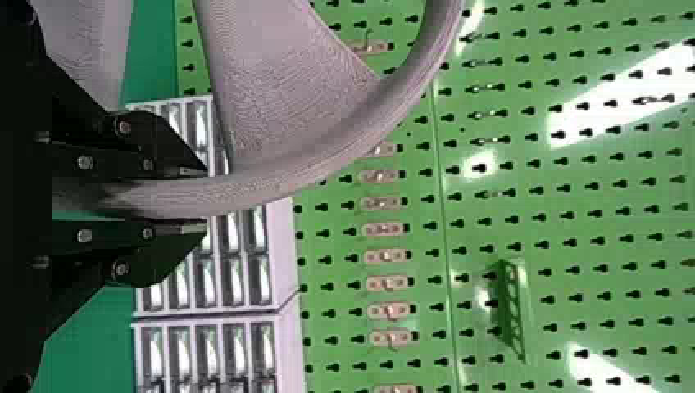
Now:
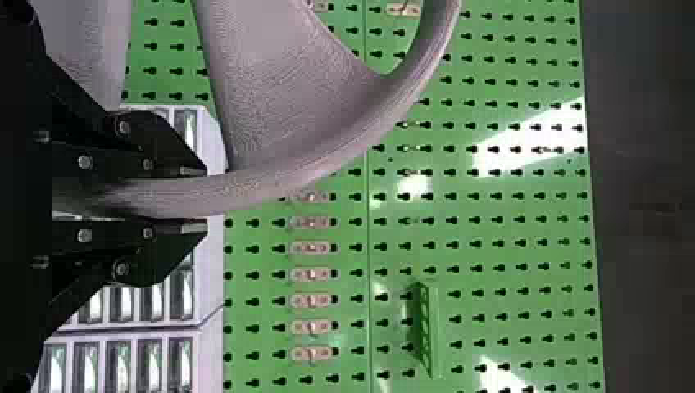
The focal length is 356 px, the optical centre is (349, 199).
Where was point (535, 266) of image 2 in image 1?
[643, 237]
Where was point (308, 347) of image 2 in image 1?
[387, 332]
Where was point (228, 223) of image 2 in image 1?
[297, 209]
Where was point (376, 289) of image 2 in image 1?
[455, 269]
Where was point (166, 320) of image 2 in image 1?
[246, 305]
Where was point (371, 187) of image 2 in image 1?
[442, 161]
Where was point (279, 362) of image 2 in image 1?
[358, 347]
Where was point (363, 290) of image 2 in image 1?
[440, 271]
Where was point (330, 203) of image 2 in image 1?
[399, 181]
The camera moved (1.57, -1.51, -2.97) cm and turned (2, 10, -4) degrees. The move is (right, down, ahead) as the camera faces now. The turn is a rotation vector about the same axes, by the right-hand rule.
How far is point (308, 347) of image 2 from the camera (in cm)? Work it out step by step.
Same point in image 1: (387, 332)
Lens distortion: small
Corrected for the turn = (387, 332) rotated by (-2, -10, 4) degrees = (315, 346)
Disparity in x = 315 - 308 = 7 px, too small to triangulate
Estimated depth: about 66.3 cm
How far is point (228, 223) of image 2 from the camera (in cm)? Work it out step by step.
Same point in image 1: (297, 209)
Lens distortion: small
Corrected for the turn = (297, 209) rotated by (-2, -10, 4) degrees = (230, 216)
Disparity in y = 216 - 223 = -7 px, too small to triangulate
Estimated depth: about 67.7 cm
